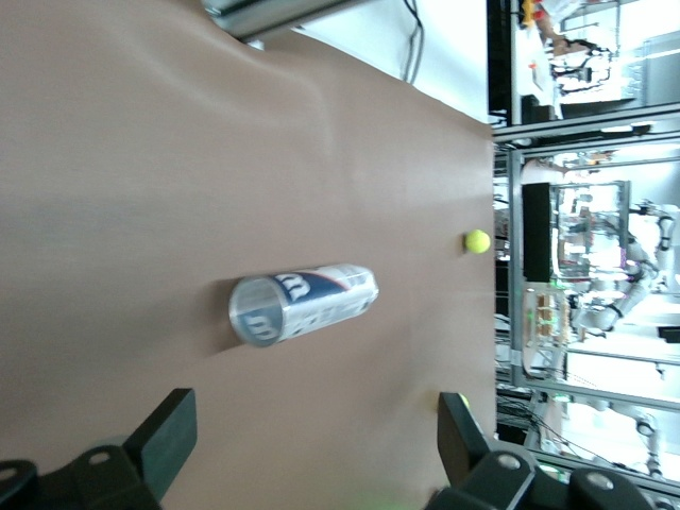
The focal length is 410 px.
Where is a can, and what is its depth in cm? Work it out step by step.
Pixel: (274, 308)
Opposite edges: (299, 270), (308, 332)
Size in pixels = sqrt((308 - 299)^2 + (332 - 270)^2) = 63 px
Physical size ≈ 7.0 cm
Distance from the camera = focal length * physical size / size in pixels = 410 * 7.0 / 63 = 45.6 cm
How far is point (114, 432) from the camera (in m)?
0.336
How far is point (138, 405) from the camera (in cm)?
35.5
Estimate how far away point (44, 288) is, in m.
0.293
